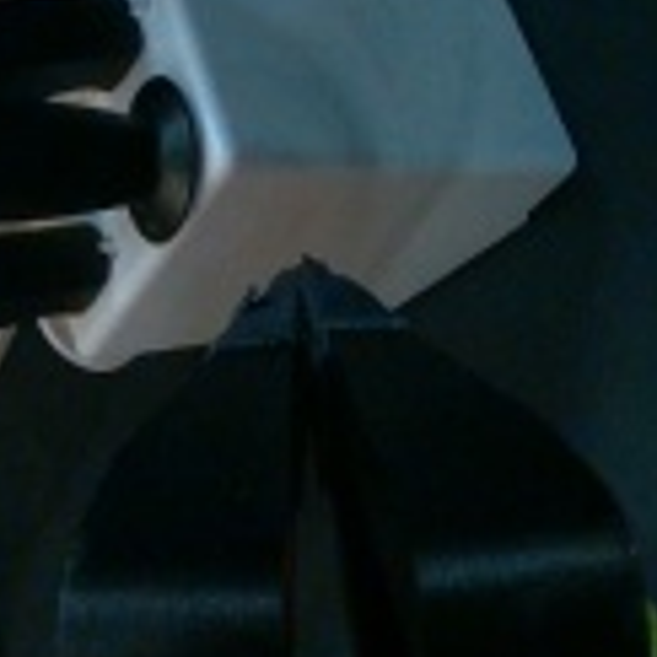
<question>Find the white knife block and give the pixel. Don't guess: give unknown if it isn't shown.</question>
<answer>column 320, row 35</answer>
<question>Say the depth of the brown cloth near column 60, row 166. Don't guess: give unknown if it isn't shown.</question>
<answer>unknown</answer>
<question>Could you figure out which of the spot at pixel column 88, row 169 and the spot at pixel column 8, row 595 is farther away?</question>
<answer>the spot at pixel column 8, row 595</answer>
